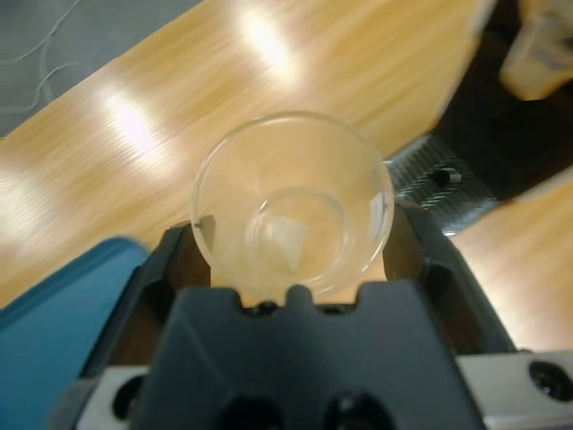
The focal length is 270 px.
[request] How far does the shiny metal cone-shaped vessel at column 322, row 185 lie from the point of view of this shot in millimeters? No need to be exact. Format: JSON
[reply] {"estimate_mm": null}
